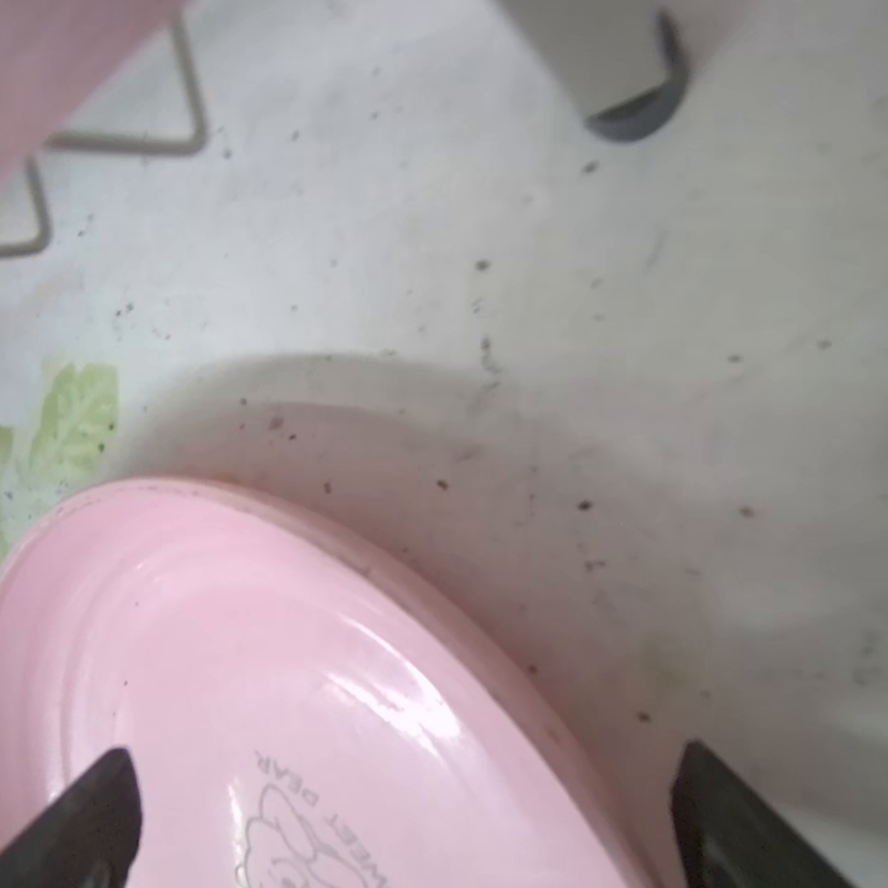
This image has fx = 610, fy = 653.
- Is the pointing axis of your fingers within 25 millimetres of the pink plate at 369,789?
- no
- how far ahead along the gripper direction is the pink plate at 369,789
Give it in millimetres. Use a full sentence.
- The along-axis distance from the fingertips to the pink plate at 369,789 works out to 26 millimetres.
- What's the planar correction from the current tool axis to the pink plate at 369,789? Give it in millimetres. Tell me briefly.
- Go 9 millimetres to the left and 41 millimetres down.
